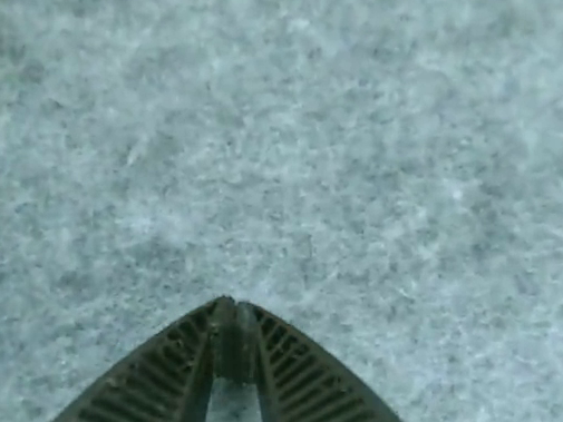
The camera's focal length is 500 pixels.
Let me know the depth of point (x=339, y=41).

around 12.5 cm

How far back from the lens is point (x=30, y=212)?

around 12.3 cm

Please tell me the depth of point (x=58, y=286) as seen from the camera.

around 12.2 cm

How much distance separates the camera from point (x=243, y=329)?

around 11.4 cm

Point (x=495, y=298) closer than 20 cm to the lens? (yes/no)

yes

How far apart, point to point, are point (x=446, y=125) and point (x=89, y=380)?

around 10.6 cm

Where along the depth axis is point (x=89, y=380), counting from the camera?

around 12.1 cm

